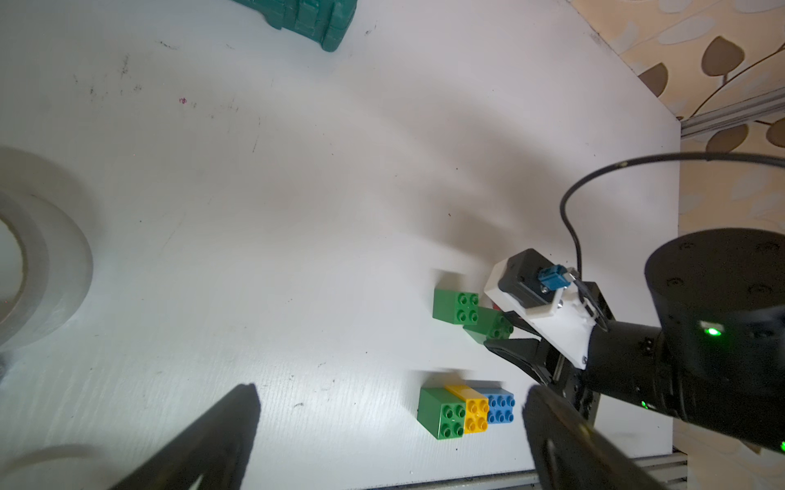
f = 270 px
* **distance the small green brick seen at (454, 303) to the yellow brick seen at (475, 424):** 11.7 centimetres
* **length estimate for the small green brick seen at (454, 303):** 4.6 centimetres
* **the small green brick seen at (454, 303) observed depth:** 28.5 centimetres
